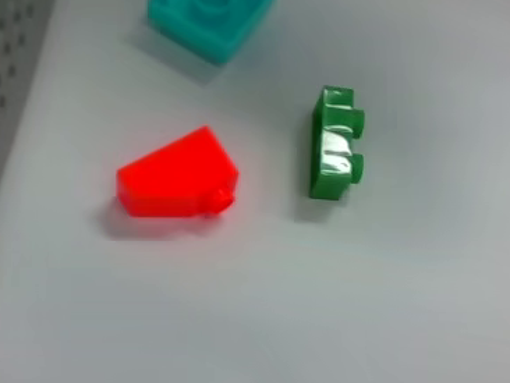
If this photo were cropped to just its right half, would most of the green block at pixel (337, 124) survive the crop?
=> yes
Suppose the camera were aimed squarely at the green block at pixel (337, 124). Which way, right or left, should it pan to center the small red block at pixel (190, 177)?
=> left
